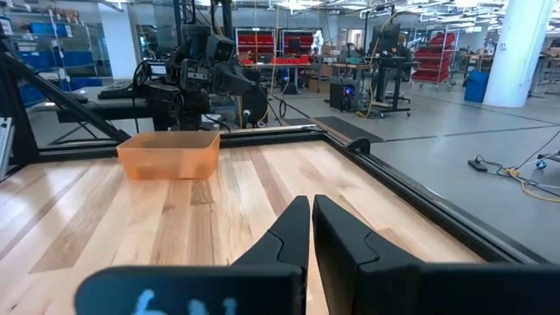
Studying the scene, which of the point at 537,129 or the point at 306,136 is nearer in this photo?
the point at 306,136

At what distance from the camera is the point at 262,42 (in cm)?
499.8

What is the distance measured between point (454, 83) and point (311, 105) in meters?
3.103

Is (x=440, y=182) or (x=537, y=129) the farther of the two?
(x=537, y=129)

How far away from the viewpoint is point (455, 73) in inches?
230.77

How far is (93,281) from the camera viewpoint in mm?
36

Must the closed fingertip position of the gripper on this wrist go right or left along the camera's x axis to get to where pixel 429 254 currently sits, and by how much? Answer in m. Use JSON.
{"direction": "right", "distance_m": 0.178}

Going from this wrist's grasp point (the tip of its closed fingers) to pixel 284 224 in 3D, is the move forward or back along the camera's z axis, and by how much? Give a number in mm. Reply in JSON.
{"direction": "back", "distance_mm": 31}

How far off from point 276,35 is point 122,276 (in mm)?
5311

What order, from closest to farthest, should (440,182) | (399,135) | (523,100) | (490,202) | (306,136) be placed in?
(306,136) → (490,202) → (440,182) → (399,135) → (523,100)

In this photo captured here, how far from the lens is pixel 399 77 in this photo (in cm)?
515.9

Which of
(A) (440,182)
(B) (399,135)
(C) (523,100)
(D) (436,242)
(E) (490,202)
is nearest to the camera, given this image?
(D) (436,242)

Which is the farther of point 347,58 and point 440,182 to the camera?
point 347,58

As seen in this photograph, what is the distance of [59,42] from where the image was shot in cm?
468.5

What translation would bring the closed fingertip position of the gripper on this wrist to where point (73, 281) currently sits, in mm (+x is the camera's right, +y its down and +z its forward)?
(-246, 118, 209)

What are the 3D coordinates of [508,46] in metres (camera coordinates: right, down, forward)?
(4.057, -2.043, 5.014)

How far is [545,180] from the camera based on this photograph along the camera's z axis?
2812 mm

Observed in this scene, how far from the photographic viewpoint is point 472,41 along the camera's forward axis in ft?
17.881

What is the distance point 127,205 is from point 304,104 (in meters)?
5.440

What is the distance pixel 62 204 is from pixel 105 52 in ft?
18.086

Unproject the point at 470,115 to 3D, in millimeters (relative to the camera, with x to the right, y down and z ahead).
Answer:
(3542, -864, 5282)

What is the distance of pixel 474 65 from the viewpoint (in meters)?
5.672

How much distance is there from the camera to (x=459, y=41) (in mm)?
5501

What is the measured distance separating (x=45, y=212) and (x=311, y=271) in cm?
43.8

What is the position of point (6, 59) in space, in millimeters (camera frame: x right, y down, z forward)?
(-564, -209, 576)

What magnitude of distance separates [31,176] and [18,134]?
118mm

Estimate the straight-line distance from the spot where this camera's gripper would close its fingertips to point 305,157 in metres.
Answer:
0.584
